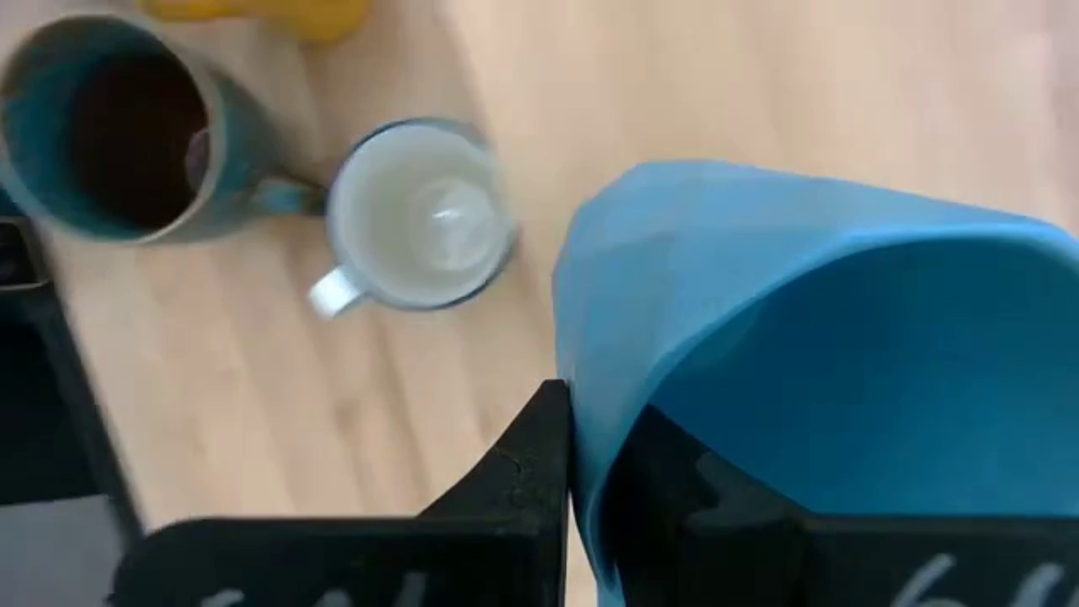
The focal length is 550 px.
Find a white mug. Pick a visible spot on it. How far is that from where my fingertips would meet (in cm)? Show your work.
Where the fingertips would meet: at (588, 399), depth ≈ 10.9 cm
White mug: at (422, 230), depth ≈ 25.2 cm
Ahead = object depth - fingertip depth = 25.2 - 10.9 = 14.3 cm
Right of the fingertips ≈ -6.3 cm
Down from the fingertips ≈ -5.4 cm
Total distance = √(ahead² + right² + down²) = √(14.3² + (-6.3)² + (-5.4)²) = 16.5 cm
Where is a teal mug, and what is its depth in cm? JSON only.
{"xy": [140, 150], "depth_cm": 29.4}
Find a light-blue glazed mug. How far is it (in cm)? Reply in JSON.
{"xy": [833, 317], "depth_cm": 13.4}
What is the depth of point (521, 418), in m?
0.09
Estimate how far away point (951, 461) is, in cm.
11.5
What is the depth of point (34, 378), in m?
0.36
